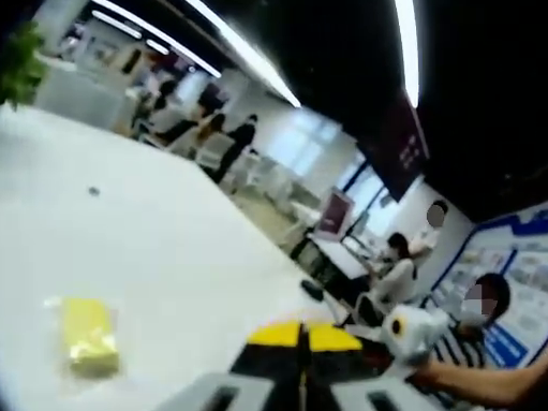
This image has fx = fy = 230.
At what distance from the camera does the spot at x=264, y=133 appear?
Options: 5.33 metres | 2.74 metres
5.33 metres
Which is nearer to us in this shot, the spot at x=128, y=329 or the spot at x=352, y=134?
Options: the spot at x=352, y=134 | the spot at x=128, y=329
the spot at x=128, y=329
camera to the spot at x=210, y=265 distance pls
Options: 0.54 metres | 1.53 metres | 0.90 metres | 2.58 metres
0.54 metres
The spot at x=250, y=283 or the spot at x=274, y=143: which one is nearer the camera?
Options: the spot at x=250, y=283 | the spot at x=274, y=143
the spot at x=250, y=283
